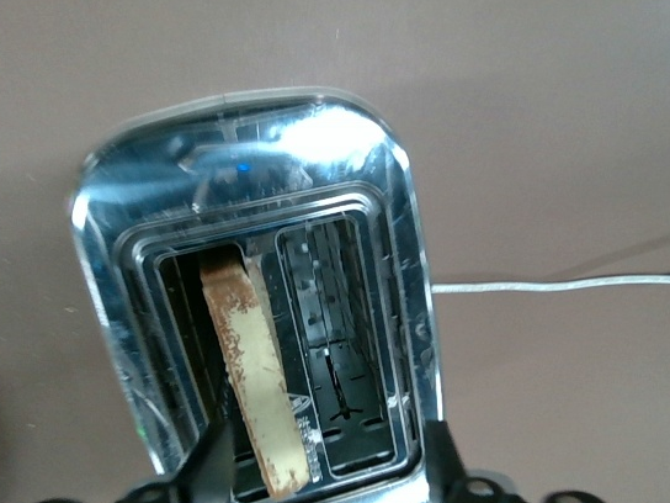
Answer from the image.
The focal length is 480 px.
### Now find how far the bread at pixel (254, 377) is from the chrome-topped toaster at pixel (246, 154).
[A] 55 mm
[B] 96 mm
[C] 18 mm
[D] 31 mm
[B] 96 mm

